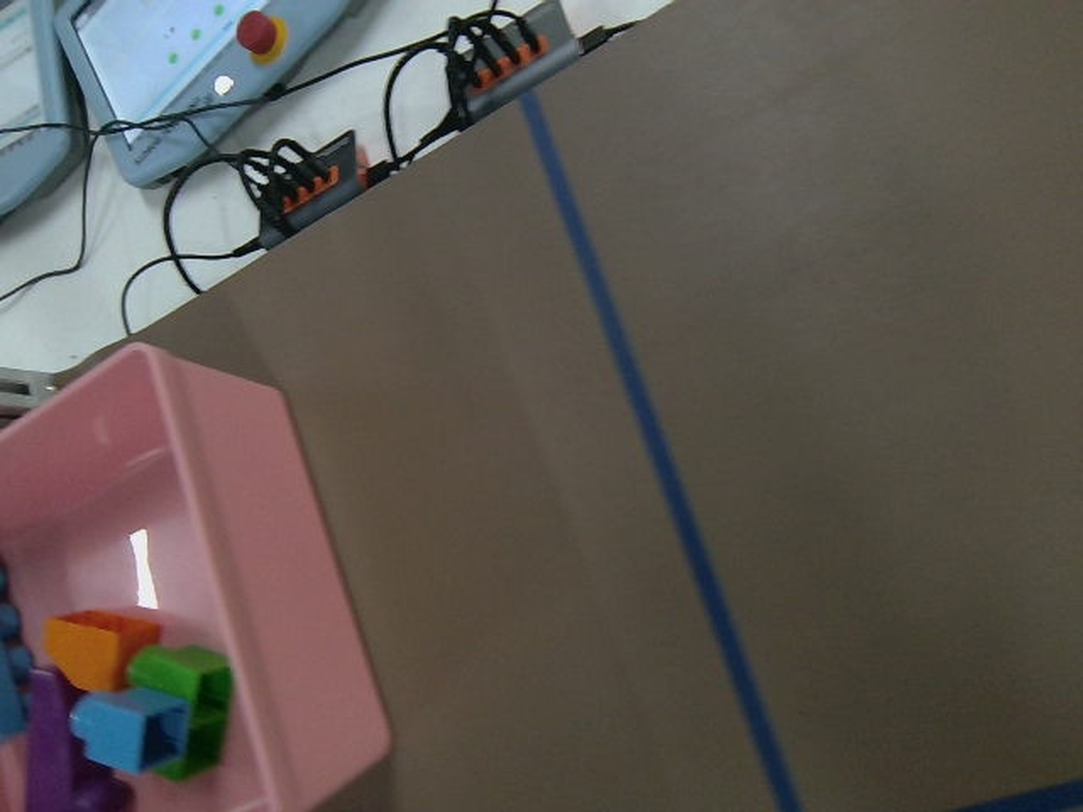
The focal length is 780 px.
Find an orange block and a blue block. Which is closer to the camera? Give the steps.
Orange block: at (92, 647), depth ~ 46.1 cm
Blue block: at (132, 728), depth ~ 41.1 cm
Depths: 41.1 < 46.1
Closer: blue block
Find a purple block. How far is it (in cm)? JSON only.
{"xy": [65, 782], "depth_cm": 46.3}
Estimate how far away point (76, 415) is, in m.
0.418
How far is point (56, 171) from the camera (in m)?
0.704
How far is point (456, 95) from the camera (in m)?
0.517
